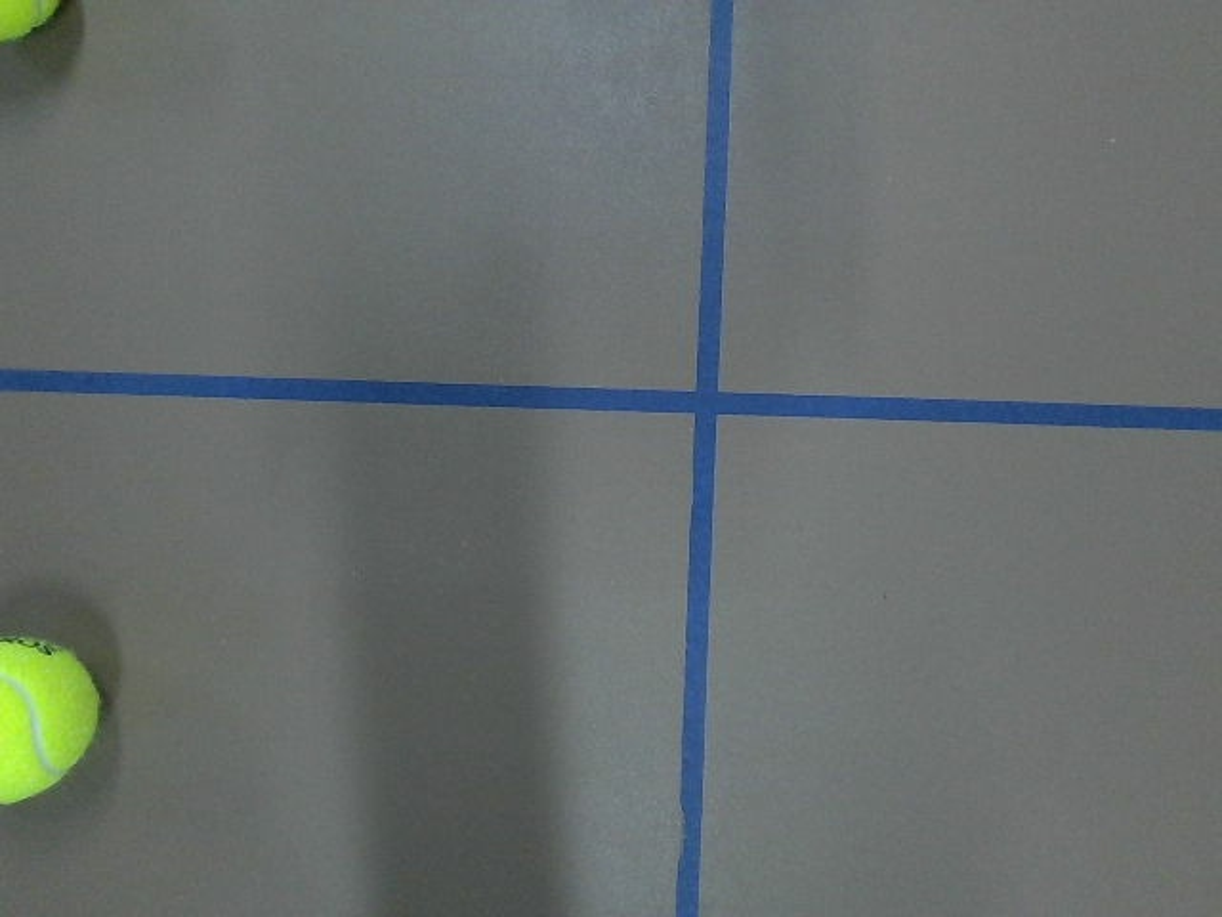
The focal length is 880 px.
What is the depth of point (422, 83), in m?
0.405
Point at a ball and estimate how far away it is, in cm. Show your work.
Position in the image: (48, 692)
Edge pixels: (50, 642), (50, 786)
Apparent size = 786 - 642 = 144 px
Real size ≈ 5.8 cm
Distance = focal length · real size / apparent size = 880 · 5.8 / 144 = 35.4 cm
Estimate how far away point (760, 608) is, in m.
0.400
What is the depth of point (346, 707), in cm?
40.5
